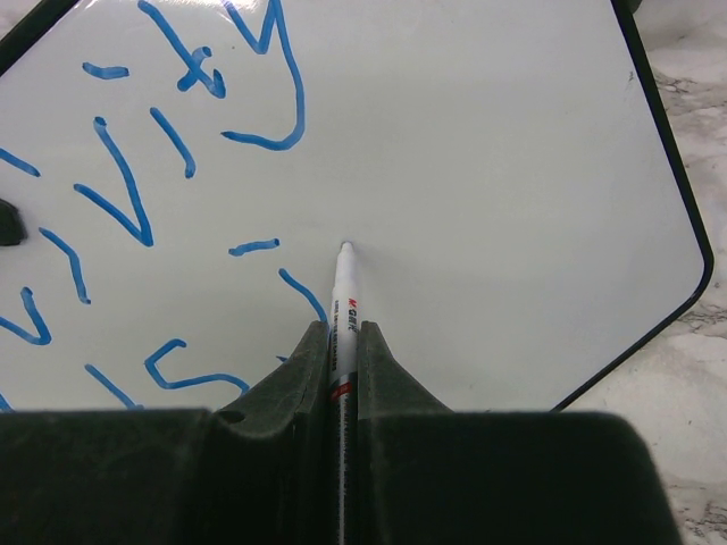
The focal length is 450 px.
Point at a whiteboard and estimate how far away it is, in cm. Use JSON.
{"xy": [478, 141], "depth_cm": 18.8}
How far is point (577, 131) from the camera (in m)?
0.198
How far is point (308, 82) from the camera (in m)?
0.162
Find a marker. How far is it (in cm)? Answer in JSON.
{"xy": [344, 309], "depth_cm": 14.9}
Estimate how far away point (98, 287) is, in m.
0.173
